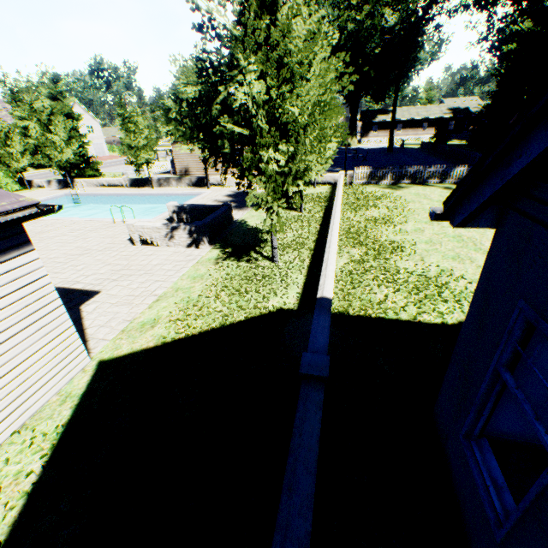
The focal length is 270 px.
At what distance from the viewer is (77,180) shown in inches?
1072

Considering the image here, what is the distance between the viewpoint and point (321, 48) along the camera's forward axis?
728cm

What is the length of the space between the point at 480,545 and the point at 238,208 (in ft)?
54.0

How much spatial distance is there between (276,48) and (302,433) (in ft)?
25.1

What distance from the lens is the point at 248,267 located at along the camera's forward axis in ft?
32.0

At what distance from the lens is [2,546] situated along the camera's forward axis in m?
3.31

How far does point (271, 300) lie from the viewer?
7.81 metres

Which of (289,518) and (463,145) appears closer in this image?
(289,518)

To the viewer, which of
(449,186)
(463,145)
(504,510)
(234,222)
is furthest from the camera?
(463,145)

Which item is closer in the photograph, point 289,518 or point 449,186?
point 289,518

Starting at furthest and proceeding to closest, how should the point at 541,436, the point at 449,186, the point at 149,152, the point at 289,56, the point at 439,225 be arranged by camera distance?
the point at 149,152, the point at 449,186, the point at 439,225, the point at 289,56, the point at 541,436

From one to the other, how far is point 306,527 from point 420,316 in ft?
17.9

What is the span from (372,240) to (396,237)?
1.09 meters

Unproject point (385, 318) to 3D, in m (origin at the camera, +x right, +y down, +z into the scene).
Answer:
(2.80, 1.10, 6.86)

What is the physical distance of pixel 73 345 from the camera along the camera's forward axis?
5.61m

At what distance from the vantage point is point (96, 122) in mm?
61781

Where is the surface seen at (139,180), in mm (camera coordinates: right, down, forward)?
(-12548, -8779, 25656)

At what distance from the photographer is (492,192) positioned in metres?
2.30

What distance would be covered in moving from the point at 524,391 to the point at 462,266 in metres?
6.33

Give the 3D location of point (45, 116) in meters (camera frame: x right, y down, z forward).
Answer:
(-19.27, -13.27, 23.14)

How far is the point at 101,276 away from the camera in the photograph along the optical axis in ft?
31.9

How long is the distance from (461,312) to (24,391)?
30.7ft

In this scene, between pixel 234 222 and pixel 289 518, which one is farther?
pixel 234 222
